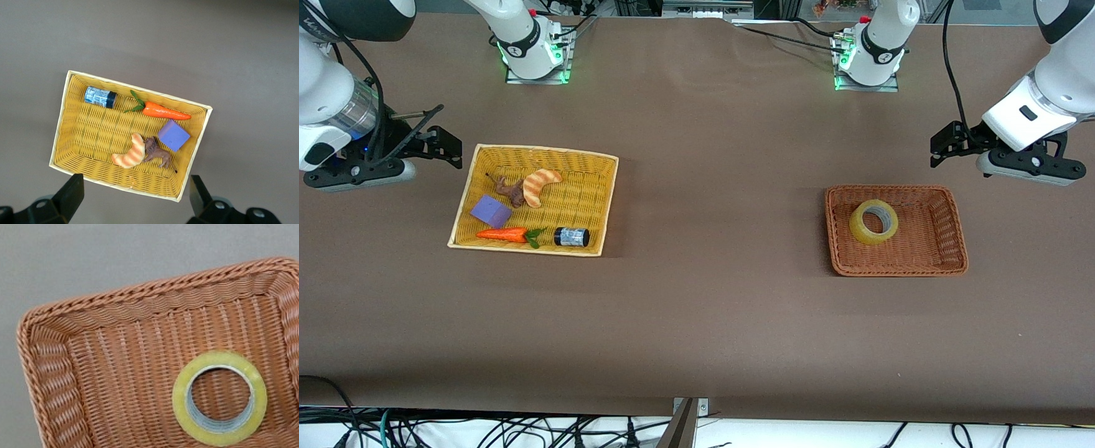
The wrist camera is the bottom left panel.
Tell me the distance from the viewpoint to the basket at (47, 403).
=> 519 mm.
Who is nearer to the camera, the surface at (79, 367) or the surface at (281, 447)?
=> The surface at (281, 447).
The surface at (56, 320) to the surface at (281, 447), how far?
=> 308 mm.
Please determine how far apart the basket at (47, 403) and the surface at (206, 292) are.
=> 228 mm.
Estimate the camera's range to the surface at (151, 283).
=> 487 mm.
How far is the surface at (56, 320) from me, looking through this camera?
=> 522 mm.
the depth at the surface at (48, 364)?
=> 535 mm.
